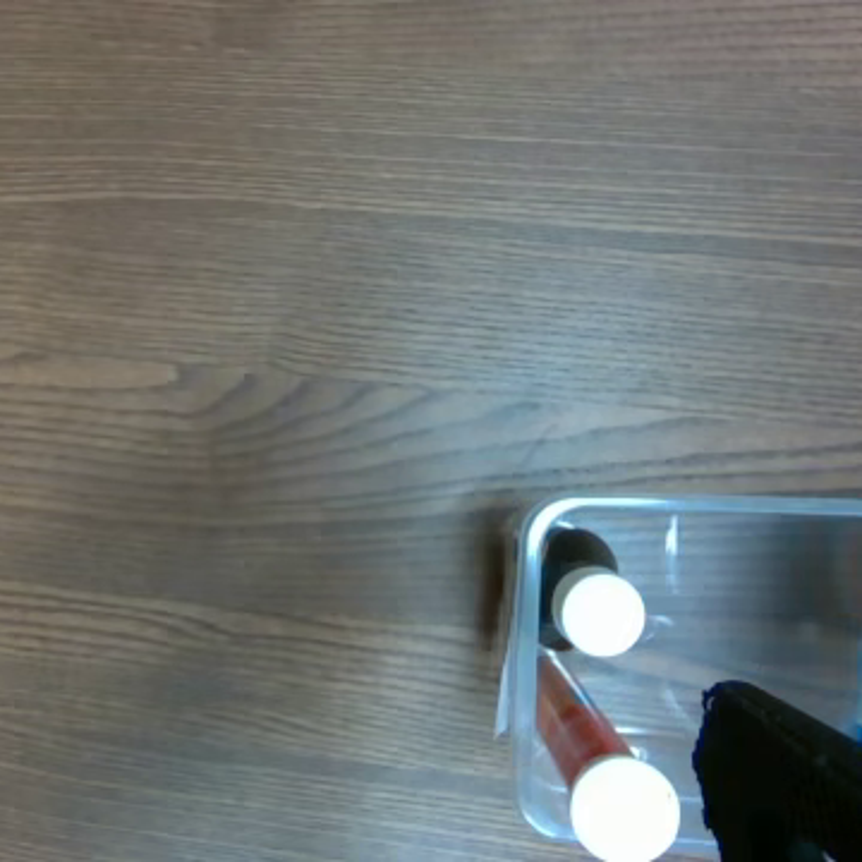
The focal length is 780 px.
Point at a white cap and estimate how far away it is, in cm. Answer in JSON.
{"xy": [626, 812], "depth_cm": 25.0}
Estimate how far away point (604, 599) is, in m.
0.278
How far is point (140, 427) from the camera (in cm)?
40.5
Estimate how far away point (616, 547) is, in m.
0.390
